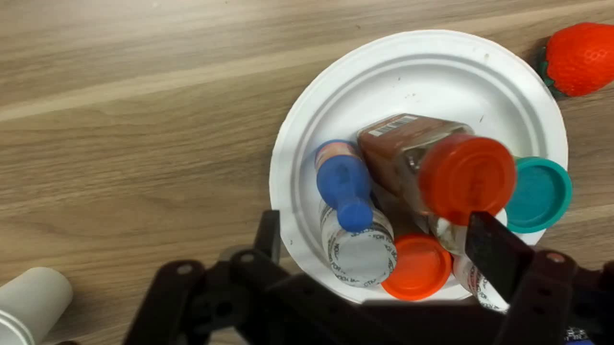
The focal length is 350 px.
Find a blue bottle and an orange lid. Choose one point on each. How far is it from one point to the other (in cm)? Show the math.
Blue bottle: at (342, 175), depth ~ 20.4 cm
Orange lid: at (467, 168), depth ~ 14.7 cm
Offset across the image ~ 4.7 cm
Depth offset = 20.4 - 14.7 = 5.7 cm
Distance = sqrt(offset across the image**2 + depth offset**2) = sqrt(4.7**2 + 5.7**2) = 7.4 cm
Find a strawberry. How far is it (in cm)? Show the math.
Position in the image: (576, 66)
Edge pixels: (576, 25), (576, 96)
Size in pixels = 96 - 25 = 71 px
Actual size ~ 4.4 cm
Depth = focal length * actual size / size in pixels = 350 * 4.4 / 71 = 21.7 cm
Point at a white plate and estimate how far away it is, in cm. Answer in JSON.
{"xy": [435, 73], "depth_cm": 24.7}
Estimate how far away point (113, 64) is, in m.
0.25
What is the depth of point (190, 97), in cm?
25.7
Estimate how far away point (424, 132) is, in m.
0.19
